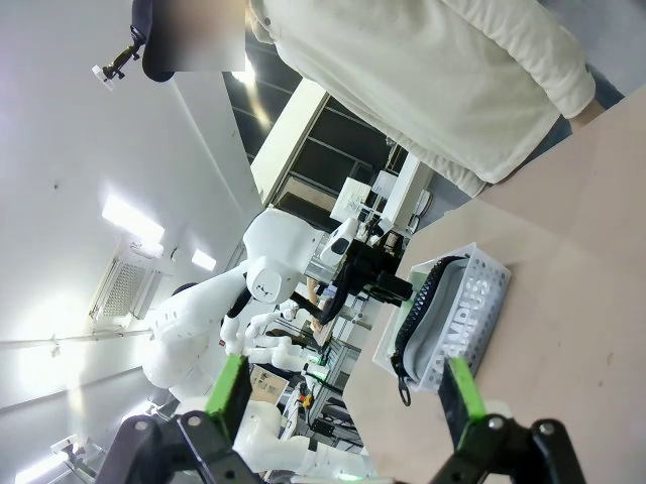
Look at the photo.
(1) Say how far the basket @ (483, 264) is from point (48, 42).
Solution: Roughly 98.1 inches.
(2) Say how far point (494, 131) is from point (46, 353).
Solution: Roughly 140.2 inches.
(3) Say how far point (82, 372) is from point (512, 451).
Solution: Roughly 163.4 inches.
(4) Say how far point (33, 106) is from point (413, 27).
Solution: Roughly 91.2 inches.
